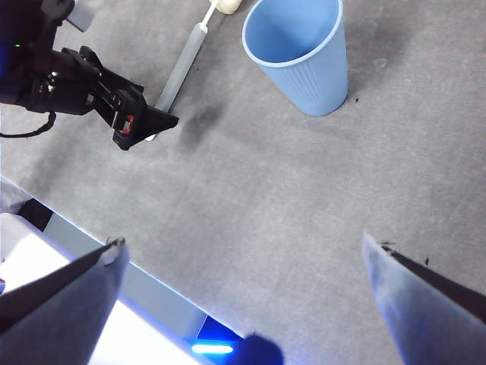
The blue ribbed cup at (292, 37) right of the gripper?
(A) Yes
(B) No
A

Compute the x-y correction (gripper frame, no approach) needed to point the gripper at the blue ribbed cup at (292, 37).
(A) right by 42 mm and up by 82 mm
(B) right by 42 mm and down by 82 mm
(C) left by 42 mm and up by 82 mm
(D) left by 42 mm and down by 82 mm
A

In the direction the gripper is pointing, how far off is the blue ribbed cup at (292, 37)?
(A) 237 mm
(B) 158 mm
A

